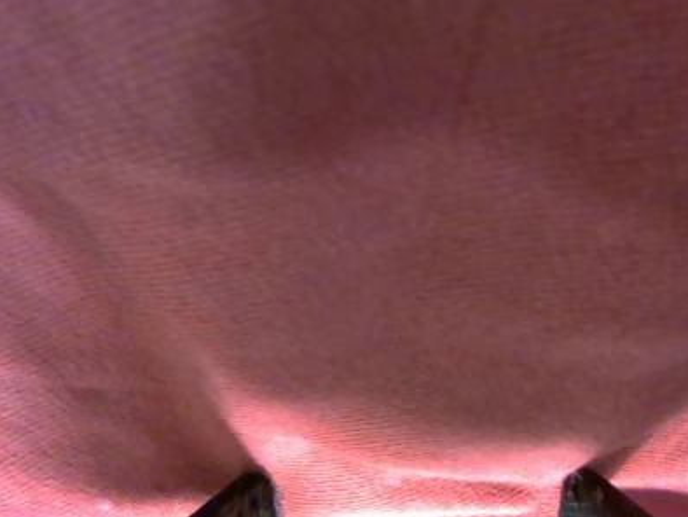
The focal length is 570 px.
The red fabric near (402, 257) lies roughly 0.045 m from the fingertips.
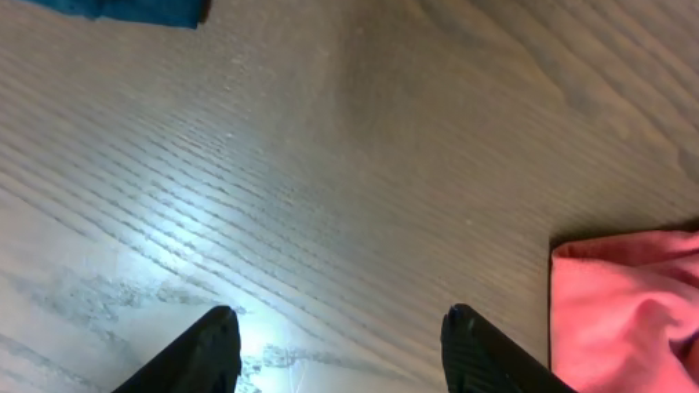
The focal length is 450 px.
The red fabric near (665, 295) lies roughly 0.238 m from the fingertips.
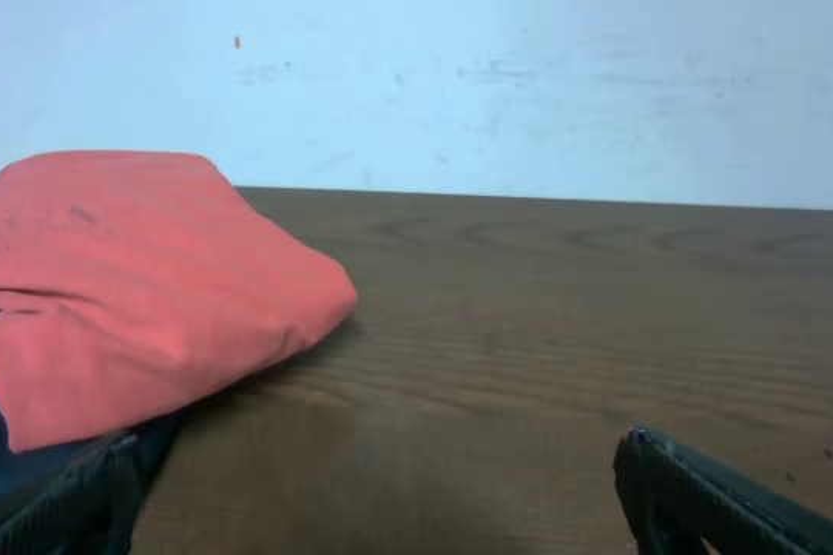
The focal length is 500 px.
The red fabric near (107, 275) lies roughly 0.217 m from the fingertips.
